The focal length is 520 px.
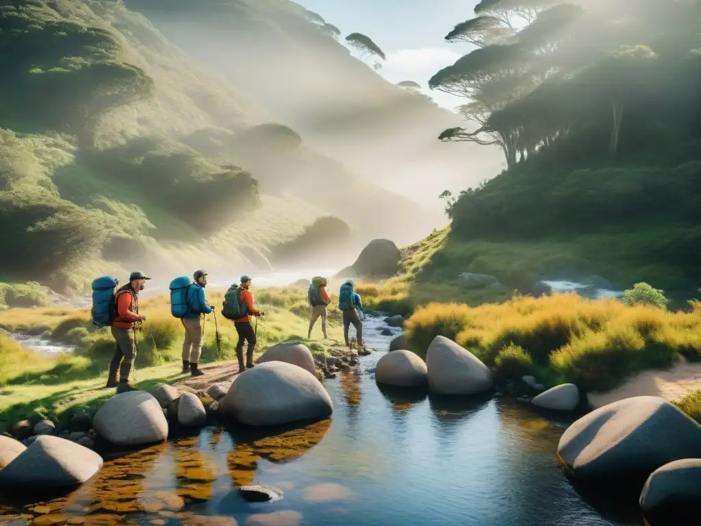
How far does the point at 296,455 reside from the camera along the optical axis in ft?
28.9

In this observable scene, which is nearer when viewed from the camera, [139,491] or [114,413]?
[139,491]

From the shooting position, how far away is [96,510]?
6.73 m

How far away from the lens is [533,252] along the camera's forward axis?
3719 centimetres

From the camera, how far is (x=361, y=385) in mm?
13750

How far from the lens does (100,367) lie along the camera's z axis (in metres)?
13.7

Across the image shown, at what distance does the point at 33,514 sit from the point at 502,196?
44.1m

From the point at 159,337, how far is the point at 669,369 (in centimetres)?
1343

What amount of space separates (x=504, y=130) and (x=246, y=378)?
153 ft

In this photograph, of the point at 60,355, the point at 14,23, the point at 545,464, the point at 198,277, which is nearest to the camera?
the point at 545,464

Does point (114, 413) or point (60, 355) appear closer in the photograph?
point (114, 413)

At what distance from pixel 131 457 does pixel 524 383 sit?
9.01 m

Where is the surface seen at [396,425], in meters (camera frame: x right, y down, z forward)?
(0.92, 3.29, 10.58)

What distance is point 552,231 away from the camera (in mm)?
42062

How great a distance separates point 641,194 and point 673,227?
449 cm

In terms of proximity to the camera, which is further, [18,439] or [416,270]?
[416,270]

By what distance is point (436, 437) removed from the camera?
388 inches

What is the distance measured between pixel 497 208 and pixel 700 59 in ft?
72.9

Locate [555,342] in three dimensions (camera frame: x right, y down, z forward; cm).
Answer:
(544, 210, 1387)

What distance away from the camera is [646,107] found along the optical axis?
47.8 metres

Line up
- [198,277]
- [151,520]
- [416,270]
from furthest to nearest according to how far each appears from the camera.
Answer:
1. [416,270]
2. [198,277]
3. [151,520]

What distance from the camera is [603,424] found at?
804 centimetres

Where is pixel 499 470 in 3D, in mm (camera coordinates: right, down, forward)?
(2352, 3282, 8250)
